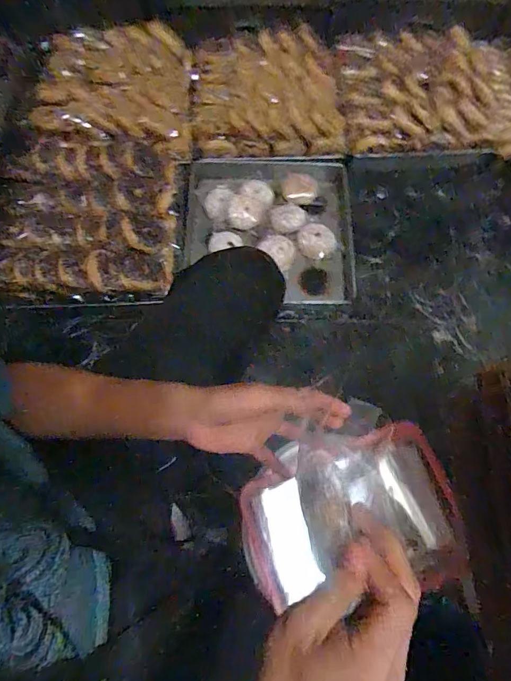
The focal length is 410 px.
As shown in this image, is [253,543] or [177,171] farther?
[177,171]

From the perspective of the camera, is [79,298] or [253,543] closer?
[253,543]

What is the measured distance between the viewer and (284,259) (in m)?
1.043

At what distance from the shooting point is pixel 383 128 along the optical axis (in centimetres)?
109.5

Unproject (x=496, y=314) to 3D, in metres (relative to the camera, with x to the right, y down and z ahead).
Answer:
(0.597, -0.065, 1.026)

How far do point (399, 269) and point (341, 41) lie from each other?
675 mm

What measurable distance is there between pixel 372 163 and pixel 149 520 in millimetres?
1074

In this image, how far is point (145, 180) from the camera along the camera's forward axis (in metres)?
1.005

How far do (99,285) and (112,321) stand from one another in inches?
4.90

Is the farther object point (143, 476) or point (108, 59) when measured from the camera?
point (108, 59)

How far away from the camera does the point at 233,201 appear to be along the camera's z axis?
3.545ft

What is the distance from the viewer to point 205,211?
1.087 m

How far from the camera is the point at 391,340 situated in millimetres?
1042

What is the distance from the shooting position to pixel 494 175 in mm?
1151

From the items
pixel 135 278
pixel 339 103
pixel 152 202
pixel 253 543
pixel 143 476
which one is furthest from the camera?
pixel 339 103

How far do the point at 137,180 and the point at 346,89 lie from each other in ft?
1.995

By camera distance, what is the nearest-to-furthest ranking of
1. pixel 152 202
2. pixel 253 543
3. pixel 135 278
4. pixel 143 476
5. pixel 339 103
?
pixel 143 476
pixel 253 543
pixel 135 278
pixel 152 202
pixel 339 103

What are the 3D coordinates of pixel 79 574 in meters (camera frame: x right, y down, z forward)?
(-0.162, 0.216, 0.383)

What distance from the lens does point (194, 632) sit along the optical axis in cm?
41.9

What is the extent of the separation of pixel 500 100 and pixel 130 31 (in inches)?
41.09

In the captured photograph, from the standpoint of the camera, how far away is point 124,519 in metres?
0.434

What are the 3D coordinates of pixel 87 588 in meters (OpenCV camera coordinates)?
(-0.155, 0.229, 0.382)

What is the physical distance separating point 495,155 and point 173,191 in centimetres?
87.2
